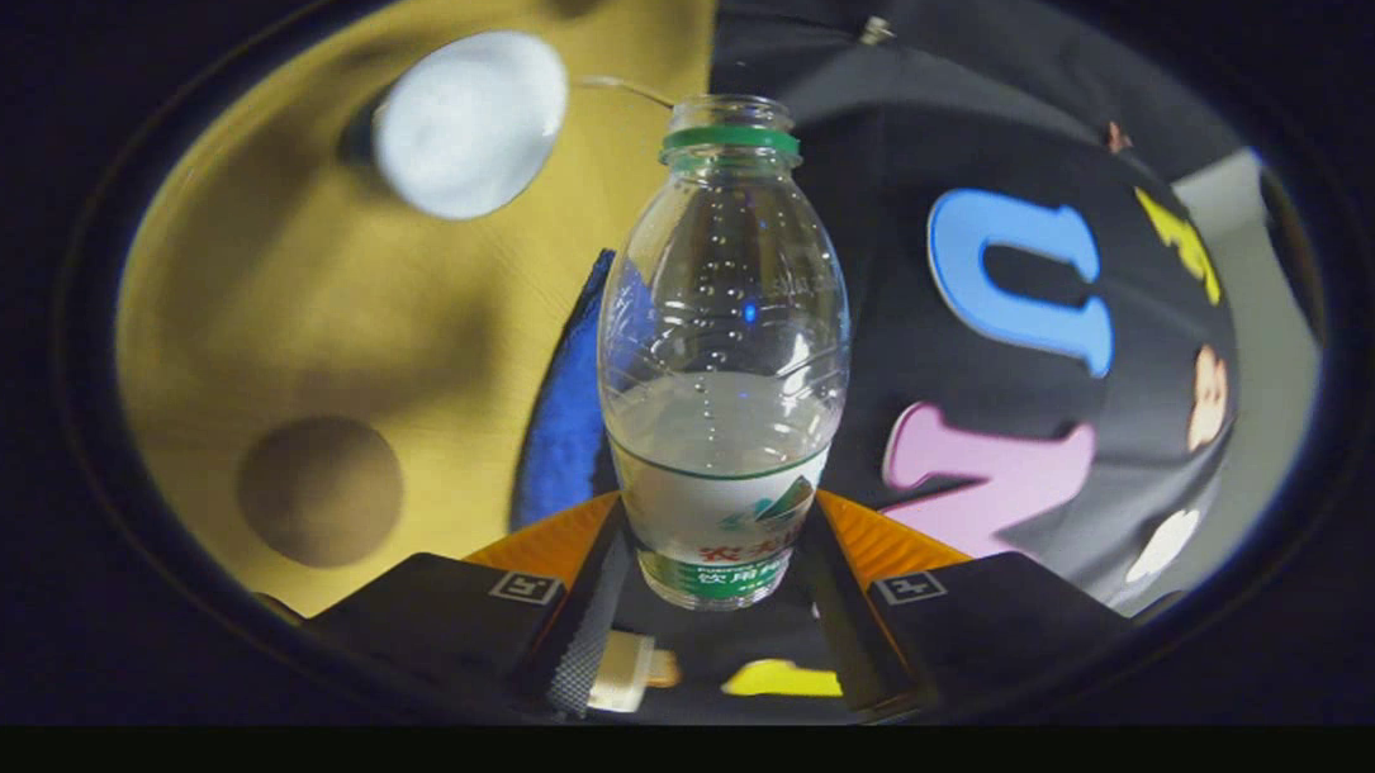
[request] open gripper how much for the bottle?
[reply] It's about 61 millimetres across.
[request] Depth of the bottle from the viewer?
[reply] About 86 millimetres.
